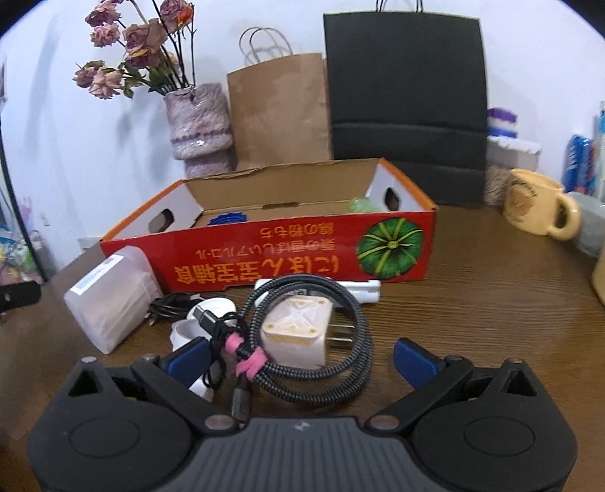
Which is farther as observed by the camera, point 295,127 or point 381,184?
point 295,127

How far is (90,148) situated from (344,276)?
1.00 metres

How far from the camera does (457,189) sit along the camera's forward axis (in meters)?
0.39

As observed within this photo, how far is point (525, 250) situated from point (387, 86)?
307 millimetres

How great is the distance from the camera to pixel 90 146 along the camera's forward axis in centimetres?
69.1

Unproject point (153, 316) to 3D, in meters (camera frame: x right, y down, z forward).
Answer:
(-0.139, 0.040, 0.232)

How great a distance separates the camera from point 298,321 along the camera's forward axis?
175 millimetres

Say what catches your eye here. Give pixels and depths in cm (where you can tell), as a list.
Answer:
- yellow mug [537, 204]: 28.5 cm
- coiled braided cable [340, 371]
- frosted plastic case [110, 299]: 19.4 cm
- white charger plug [299, 333]: 16.8 cm

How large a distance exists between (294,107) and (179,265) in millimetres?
362

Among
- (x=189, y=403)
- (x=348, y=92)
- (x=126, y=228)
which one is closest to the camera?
(x=189, y=403)

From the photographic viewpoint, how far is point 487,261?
26.5 cm

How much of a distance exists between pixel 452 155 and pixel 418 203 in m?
0.21

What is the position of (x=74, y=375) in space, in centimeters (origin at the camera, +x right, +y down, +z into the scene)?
(-7.2, 3.2, 6.1)

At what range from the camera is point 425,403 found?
0.06m

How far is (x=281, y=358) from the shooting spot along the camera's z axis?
18.0 centimetres

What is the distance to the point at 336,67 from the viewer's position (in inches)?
13.73

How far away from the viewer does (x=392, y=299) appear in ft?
0.76

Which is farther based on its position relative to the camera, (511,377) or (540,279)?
(540,279)
